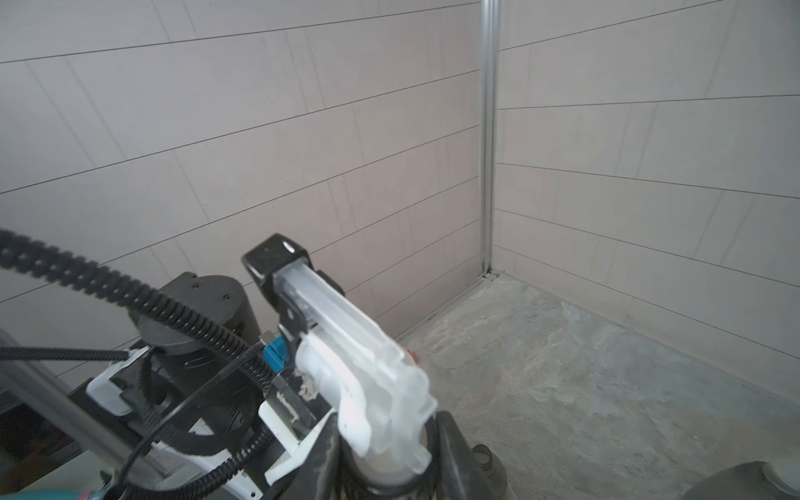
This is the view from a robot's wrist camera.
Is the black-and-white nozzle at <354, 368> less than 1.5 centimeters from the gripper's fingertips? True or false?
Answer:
false
